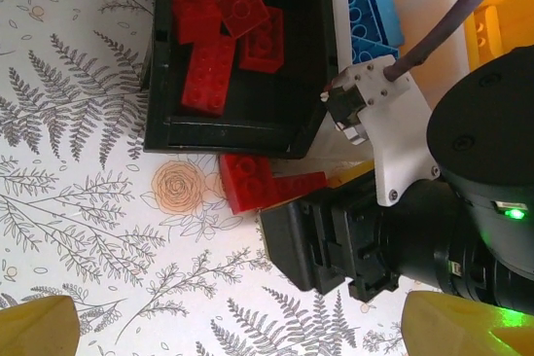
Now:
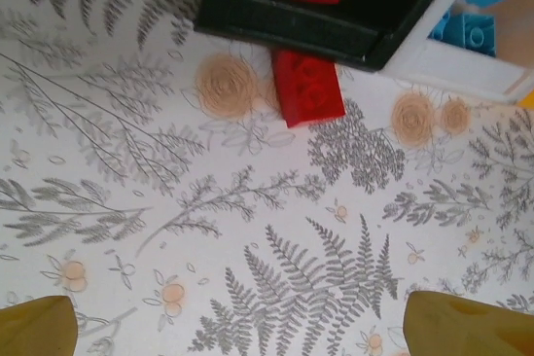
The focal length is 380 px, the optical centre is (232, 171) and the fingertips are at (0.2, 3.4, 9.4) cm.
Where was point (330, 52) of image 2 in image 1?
[258, 150]
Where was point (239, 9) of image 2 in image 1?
[177, 130]
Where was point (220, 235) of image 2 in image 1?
[187, 314]
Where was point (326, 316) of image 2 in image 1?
out of view
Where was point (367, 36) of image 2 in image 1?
[286, 133]
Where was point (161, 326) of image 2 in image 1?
out of view
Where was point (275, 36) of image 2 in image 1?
[210, 146]
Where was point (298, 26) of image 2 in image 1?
[227, 136]
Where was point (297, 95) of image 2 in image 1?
[238, 187]
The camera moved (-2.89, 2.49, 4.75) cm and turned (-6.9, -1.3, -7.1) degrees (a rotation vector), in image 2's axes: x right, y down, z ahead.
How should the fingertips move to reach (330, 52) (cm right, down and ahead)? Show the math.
Same point in image 1: (258, 150)
Lens distortion: small
With the camera's turn undone = (258, 150) rotated by (6.9, 1.3, 7.1) degrees = (272, 108)
Shift in x = 272 - 330 = -58 px
Pixels from centre = 272 - 232 = 40 px
Depth = (focal length * move right - pixels from centre * move ahead) / shift = (380 * (-2.89) - 40 * 4.75) / (-58) = (-1098.2 - 190) / (-58) = -1288.2 / (-58) = 22.2 cm
Right of the camera = (x - centre x) * depth / focal length = (330 - 232) * 22.2 / 380 = 5.7 cm
Down from the camera = (y - centre y) * depth / focal length = (52 - 171) * 22.2 / 380 = -7.0 cm
From the fingertips = (right, down, depth) - fingertips = (5.7, -7.0, 22.2) - (0.2, 3.4, 9.4) = (5.5, -10.4, 12.8) cm
Between the fingers? no
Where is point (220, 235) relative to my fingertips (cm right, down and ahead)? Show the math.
Same point in image 1: (187, 314)
Lens distortion: small
With the camera's turn undone = (187, 314) rotated by (6.9, 1.3, 7.1) degrees = (183, 258)
Shift in x = 183 - 220 = -37 px
Pixels from centre = 183 - 232 = -49 px
Depth = (focal length * move right - pixels from centre * move ahead) / shift = (380 * (-2.89) - (-49) * 4.75) / (-37) = (-1098.2 - (-232.75)) / (-37) = -865.45 / (-37) = 23.4 cm
Right of the camera = (x - centre x) * depth / focal length = (220 - 232) * 23.4 / 380 = -0.7 cm
Down from the camera = (y - centre y) * depth / focal length = (235 - 171) * 23.4 / 380 = 3.9 cm
From the fingertips = (right, down, depth) - fingertips = (-0.7, 3.9, 23.4) - (0.2, 3.4, 9.4) = (-0.9, 0.5, 14.0) cm
Between the fingers? no
